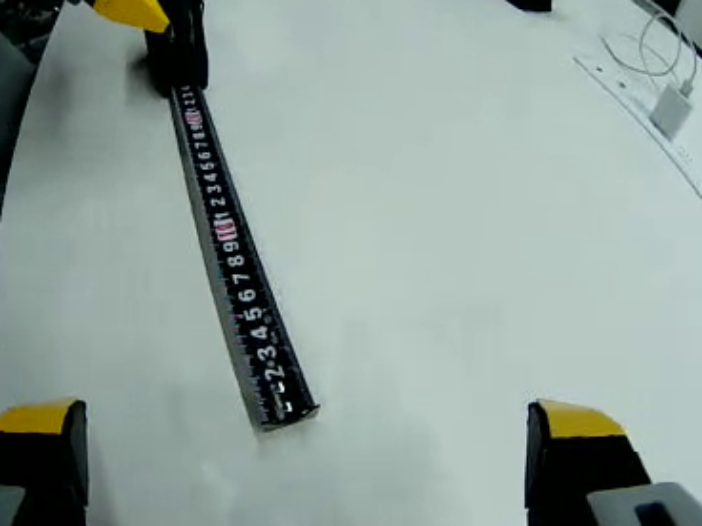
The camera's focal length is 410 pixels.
Looking through the camera, pixel (556, 10) is about 47.7 centimeters away.
Looking through the camera, pixel (29, 431) is about 7.2 centimeters away.
Pixel (536, 265) lies at roughly 23.0 centimeters from the camera.
